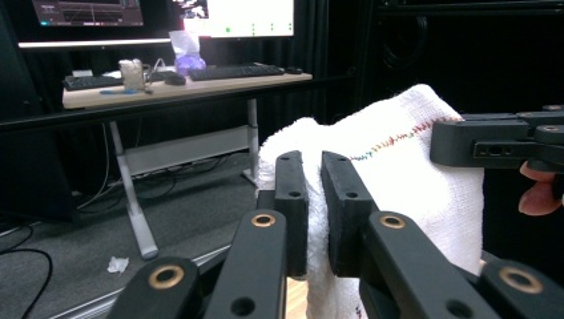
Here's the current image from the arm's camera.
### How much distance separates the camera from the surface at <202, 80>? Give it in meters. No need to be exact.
1.2 metres

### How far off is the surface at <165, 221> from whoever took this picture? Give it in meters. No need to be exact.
1.5 metres

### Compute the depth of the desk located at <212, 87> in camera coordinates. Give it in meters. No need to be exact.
1.1 metres

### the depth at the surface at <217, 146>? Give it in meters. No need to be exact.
1.7 metres

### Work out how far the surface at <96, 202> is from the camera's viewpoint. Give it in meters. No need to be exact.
1.7 metres

